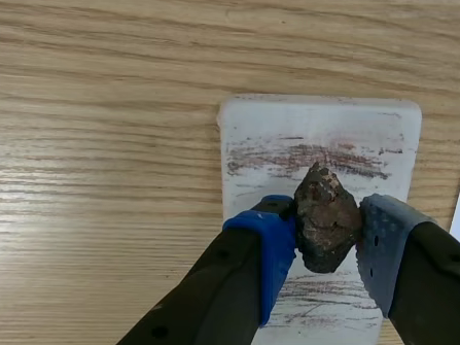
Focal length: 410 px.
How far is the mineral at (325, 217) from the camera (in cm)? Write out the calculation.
True size ≈ 2.2 cm
Opposite edges: (296, 219), (360, 216)
Size in pixels = √((360 − 296)² + (219 − 216)²) = 64 px
Depth = focal length × true size ÷ size in pixels = 410 × 2.2 ÷ 64 = 14.1 cm
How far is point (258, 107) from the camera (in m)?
0.120
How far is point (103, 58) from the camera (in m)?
0.119
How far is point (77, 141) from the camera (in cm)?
13.0
